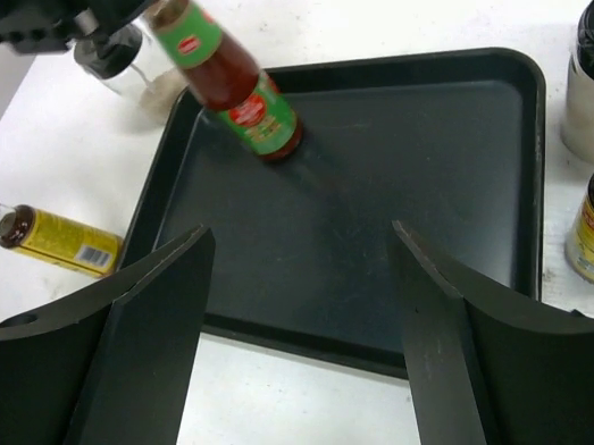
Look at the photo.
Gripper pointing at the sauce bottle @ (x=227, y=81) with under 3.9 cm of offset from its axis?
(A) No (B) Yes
(A) No
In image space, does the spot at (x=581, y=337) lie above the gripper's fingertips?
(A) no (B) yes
(A) no
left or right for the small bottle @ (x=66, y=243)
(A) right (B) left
(B) left
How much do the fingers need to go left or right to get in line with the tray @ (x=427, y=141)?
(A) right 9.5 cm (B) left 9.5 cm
(A) right 9.5 cm
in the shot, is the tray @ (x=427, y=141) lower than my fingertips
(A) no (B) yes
(A) no
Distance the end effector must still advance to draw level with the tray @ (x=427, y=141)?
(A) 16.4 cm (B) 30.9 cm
(A) 16.4 cm
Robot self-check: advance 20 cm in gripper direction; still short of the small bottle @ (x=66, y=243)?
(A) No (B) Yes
(A) No
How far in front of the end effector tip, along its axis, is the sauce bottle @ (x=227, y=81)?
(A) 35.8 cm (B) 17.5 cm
(B) 17.5 cm
